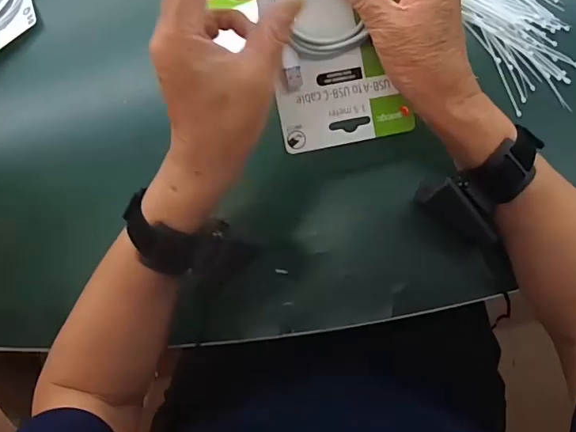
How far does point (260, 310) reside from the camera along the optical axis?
44.2 cm

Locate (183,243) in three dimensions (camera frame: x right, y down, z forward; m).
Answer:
(-0.072, 0.020, 0.334)

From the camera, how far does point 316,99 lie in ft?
1.146

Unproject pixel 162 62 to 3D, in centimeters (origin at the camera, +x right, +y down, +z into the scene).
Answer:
(-7.5, -9.2, 27.9)

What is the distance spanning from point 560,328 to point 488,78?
0.766ft

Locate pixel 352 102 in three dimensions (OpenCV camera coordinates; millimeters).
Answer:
(47, -82, 351)

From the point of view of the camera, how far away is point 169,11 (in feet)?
0.874

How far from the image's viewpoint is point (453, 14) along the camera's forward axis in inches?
11.70

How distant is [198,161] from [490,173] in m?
0.202

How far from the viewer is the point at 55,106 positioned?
549 mm

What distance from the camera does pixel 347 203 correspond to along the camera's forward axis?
449mm

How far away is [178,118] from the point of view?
298mm

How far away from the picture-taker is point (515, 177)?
0.318m

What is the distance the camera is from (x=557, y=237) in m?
0.312

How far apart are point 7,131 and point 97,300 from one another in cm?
35.0
